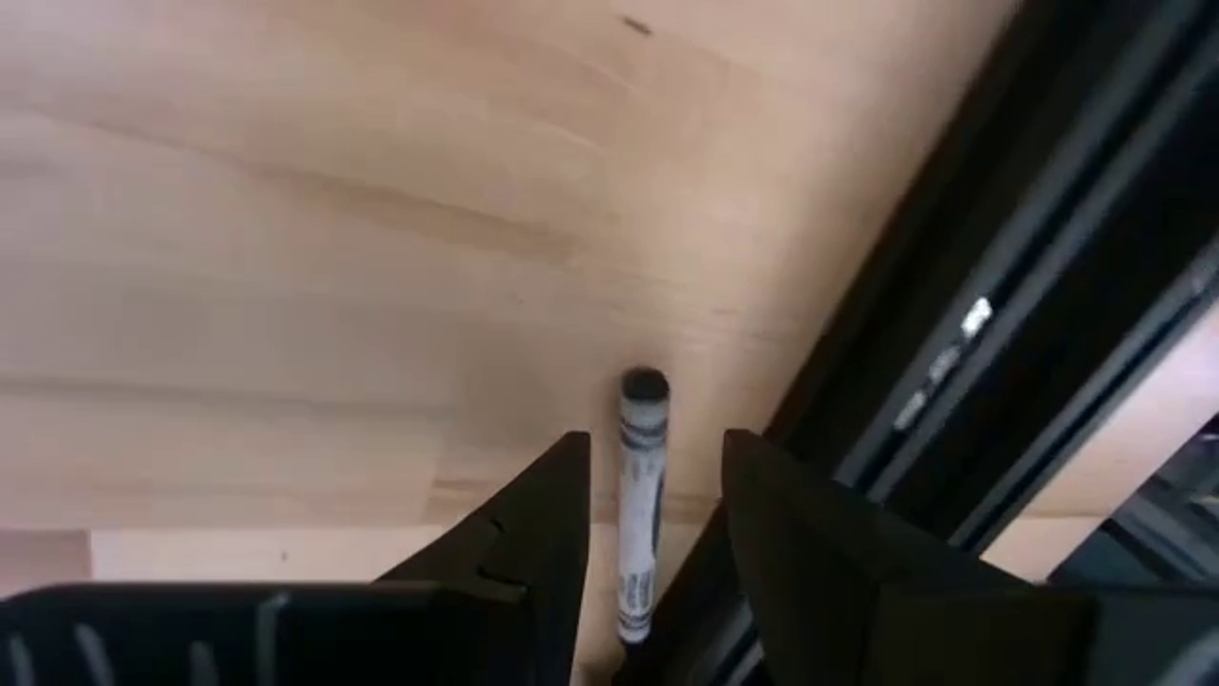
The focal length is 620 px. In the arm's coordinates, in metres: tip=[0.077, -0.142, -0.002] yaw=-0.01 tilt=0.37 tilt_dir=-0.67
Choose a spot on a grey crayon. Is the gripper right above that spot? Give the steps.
Grey crayon: at (640, 502)
Going straight down, the gripper lands at: (655, 435)
Error right in the image ≈ -0.003 m
Error up in the image ≈ -0.016 m
Image right, in the arm's axes = (cos(yaw), sin(yaw)) = (cos(-0.01), sin(-0.01)) = (1.000, -0.010)
Image up, in the arm's axes = (-sin(yaw), cos(yaw)) = (0.010, 1.000)
Move = error right · image right + error up · image up = -0.003 · (1.000, -0.010) + (-0.016) · (0.010, 1.000) = (-0.003, -0.016) m
New position = tip + move = (0.077, -0.142) + (-0.003, -0.016) = (0.074, -0.158) m
Length of the move = √((-0.003)² + (-0.016)²) = 0.016 m
Lined up (within 0.02 m)? 0.016 < 0.02, so yes
